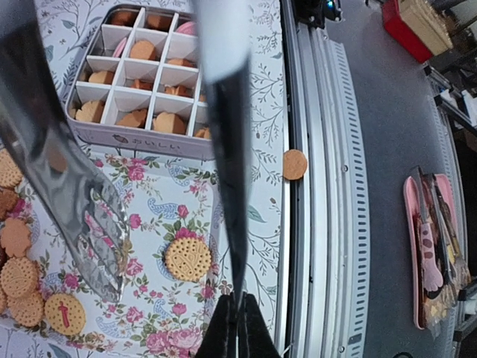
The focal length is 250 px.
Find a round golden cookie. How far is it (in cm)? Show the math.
Position in the image: (188, 255)
Opposite edges: (165, 259), (211, 259)
Size in the image = 211 - 165 = 46 px
Real size ≈ 4.8 cm
Distance = focal length * real size / size in the image = 250 * 4.8 / 46 = 26.1 cm
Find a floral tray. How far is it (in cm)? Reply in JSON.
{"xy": [161, 317], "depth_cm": 23.7}
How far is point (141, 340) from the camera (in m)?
0.224
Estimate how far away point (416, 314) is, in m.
0.341
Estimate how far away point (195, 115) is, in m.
0.255
